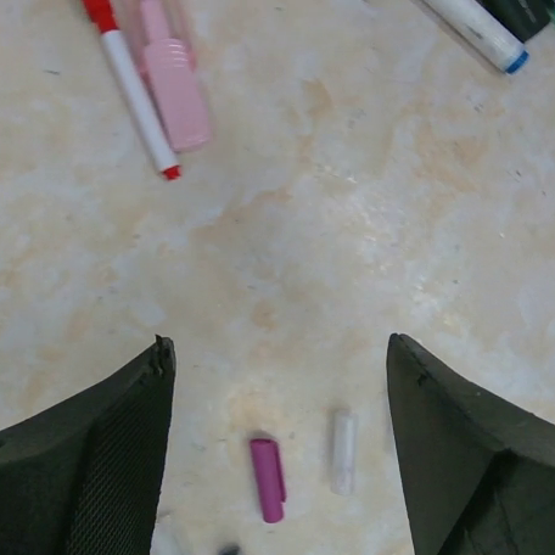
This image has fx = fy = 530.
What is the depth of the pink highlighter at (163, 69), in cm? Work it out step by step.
Physical size ≈ 2.2 cm
Opposite edges: (146, 74), (192, 61)
Size in the image = √((192 − 146)² + (74 − 61)²) = 48 px
Depth = focal length × physical size ÷ size in the image = 530 × 2.2 ÷ 48 = 24.3 cm
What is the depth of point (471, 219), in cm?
28.1
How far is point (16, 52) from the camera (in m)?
0.240
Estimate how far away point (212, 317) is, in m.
0.260
